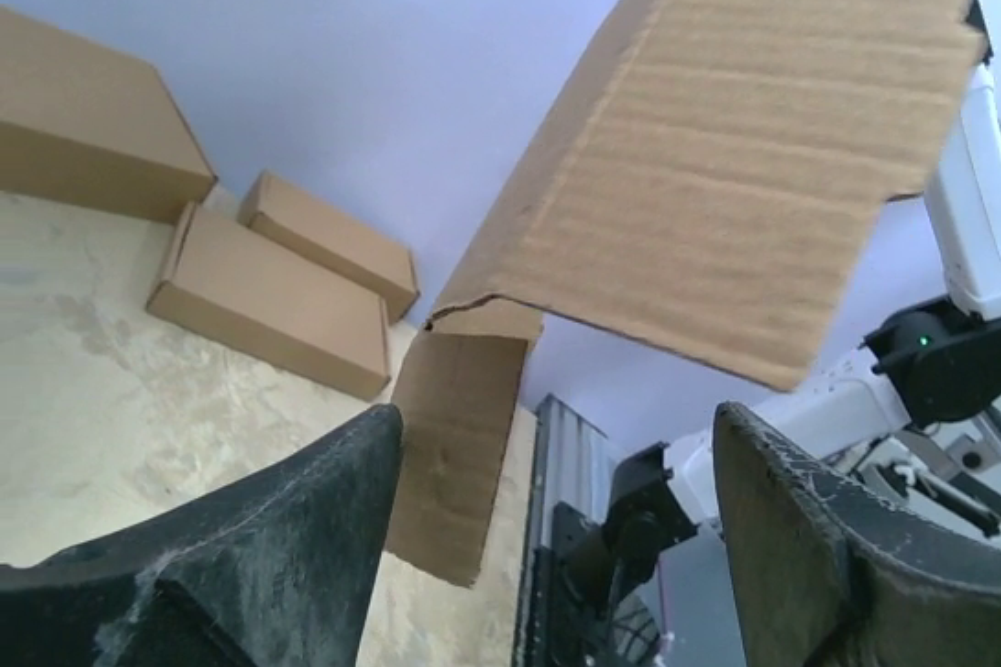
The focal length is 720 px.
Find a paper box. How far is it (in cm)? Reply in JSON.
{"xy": [283, 211], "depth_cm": 69.6}
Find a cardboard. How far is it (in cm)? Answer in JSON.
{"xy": [96, 136], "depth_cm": 55.5}
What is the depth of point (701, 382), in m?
0.927
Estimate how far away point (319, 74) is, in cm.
76.6
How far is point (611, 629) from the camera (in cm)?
63.5
